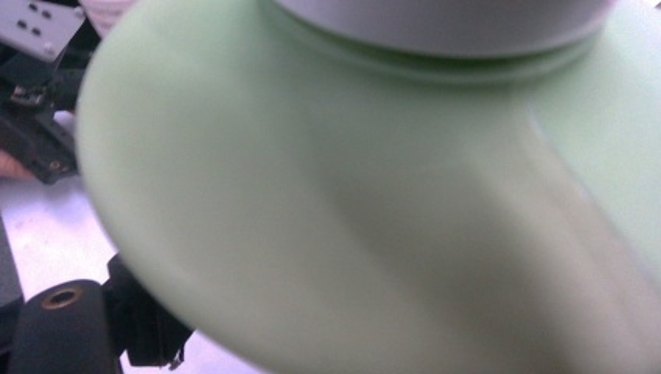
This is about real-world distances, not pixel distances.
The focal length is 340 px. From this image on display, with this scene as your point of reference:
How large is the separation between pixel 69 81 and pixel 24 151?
0.228ft

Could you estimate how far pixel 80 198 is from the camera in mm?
292

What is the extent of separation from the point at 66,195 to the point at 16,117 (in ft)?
0.272

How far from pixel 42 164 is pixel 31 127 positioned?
0.090ft

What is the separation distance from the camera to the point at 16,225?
0.280 m

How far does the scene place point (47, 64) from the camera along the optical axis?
247 millimetres

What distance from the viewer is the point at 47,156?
24.1 centimetres

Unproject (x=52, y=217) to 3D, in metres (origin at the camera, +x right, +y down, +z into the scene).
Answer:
(-0.234, 0.026, 0.283)

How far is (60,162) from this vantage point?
0.245 meters

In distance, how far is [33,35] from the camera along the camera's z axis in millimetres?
227

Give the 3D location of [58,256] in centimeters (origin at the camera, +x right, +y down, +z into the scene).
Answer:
(-21.3, 5.5, 26.4)

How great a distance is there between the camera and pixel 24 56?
237 millimetres

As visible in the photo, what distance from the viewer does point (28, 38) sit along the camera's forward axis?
0.225 meters
